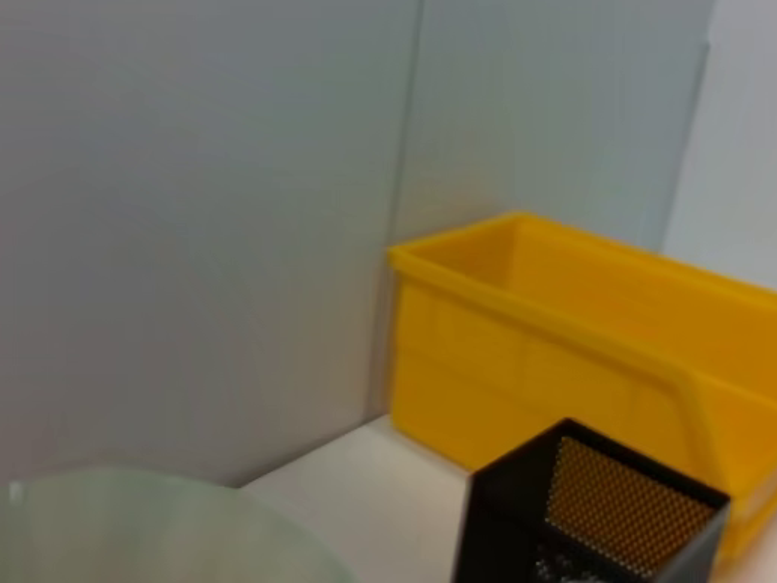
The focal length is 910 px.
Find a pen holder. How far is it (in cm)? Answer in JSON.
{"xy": [595, 515], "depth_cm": 38.0}
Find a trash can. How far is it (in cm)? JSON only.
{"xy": [610, 342], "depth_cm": 44.3}
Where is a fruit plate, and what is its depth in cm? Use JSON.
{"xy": [115, 523], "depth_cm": 39.5}
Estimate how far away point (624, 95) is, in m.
0.709
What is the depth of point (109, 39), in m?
0.365
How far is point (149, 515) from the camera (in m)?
0.397
